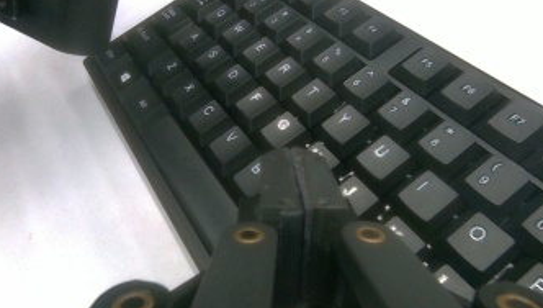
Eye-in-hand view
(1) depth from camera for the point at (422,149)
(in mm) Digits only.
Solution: 123
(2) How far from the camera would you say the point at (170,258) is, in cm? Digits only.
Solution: 14.1
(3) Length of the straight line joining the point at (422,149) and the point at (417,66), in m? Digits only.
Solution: 0.037
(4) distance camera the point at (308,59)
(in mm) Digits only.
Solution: 159
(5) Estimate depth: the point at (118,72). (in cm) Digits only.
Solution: 17.8
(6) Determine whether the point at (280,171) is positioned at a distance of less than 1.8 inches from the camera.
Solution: no
